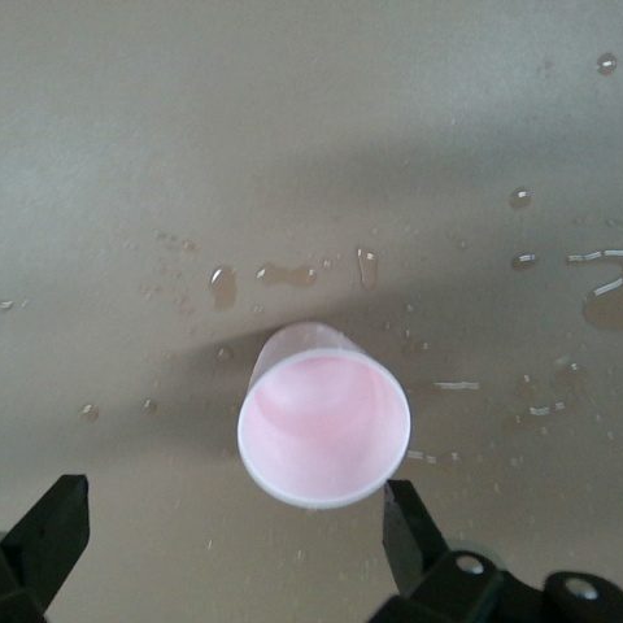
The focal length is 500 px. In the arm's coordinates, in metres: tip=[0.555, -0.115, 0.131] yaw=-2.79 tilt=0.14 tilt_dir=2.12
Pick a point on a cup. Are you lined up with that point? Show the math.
Cup: pixel (323, 418)
Going straight down, the gripper lands at: (245, 367)
Gap right in the image: about 0.045 m
Gap up in the image: about -0.026 m
Image right, in the arm's axes = (cos(yaw), sin(yaw)) = (cos(-2.79), sin(-2.79)) = (-0.939, -0.344)
Image up, in the arm's axes = (-sin(yaw), cos(yaw)) = (0.344, -0.939)
Move = gap right * image right + gap up * image up = 0.045 * (-0.939, -0.344) + (-0.026) * (0.344, -0.939) = (-0.051, 0.009) m
Goal = tip + move = (0.555, -0.115) + (-0.051, 0.009) = (0.504, -0.106) m
Distance to move = sqrt((-0.051)^2 + 0.009^2) = 0.052 m
Lined up (within 0.02 m)? 0.052 >= 0.02, so no
